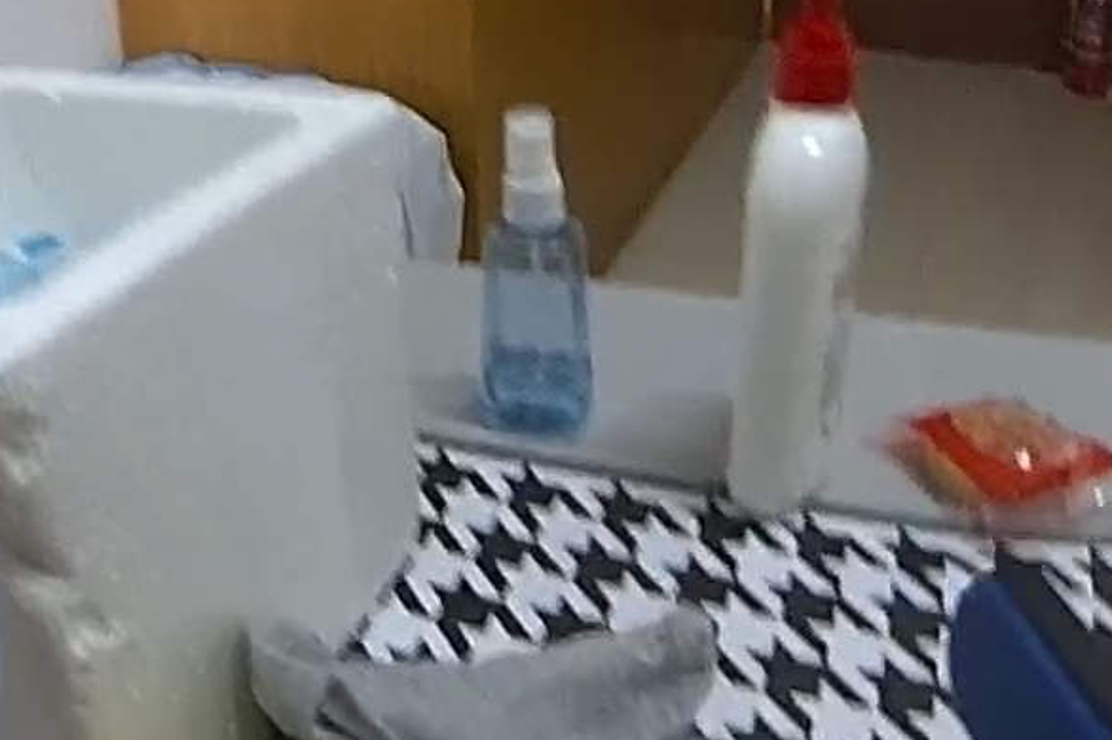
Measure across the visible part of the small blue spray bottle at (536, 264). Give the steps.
True size ~ 13.3 cm
Edge pixels: (536, 107), (536, 437)
Size in pixels = 437 - 107 = 330 px
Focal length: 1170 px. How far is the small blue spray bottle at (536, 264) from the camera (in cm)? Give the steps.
Distance from the camera = focal length * true size / size in pixels = 1170 * 13.3 / 330 = 47.2 cm
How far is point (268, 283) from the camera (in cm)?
28.4
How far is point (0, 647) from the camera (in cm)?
23.7
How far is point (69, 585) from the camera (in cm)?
22.7
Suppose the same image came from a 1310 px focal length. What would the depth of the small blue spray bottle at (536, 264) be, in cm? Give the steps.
Distance from the camera = focal length * true size / size in pixels = 1310 * 13.3 / 330 = 52.8 cm
